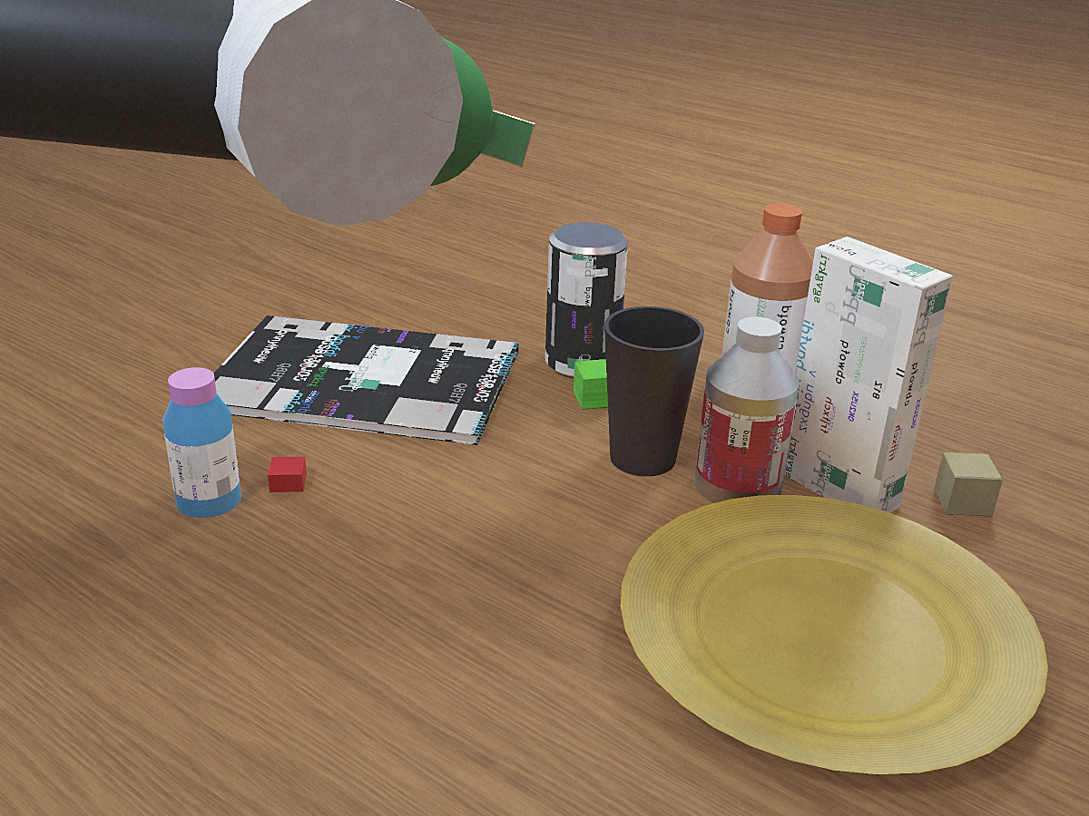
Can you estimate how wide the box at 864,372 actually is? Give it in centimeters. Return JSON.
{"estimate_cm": 9.1}
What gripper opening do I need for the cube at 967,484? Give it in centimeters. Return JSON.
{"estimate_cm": 4.4}
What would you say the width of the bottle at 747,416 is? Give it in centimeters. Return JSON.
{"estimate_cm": 6.3}
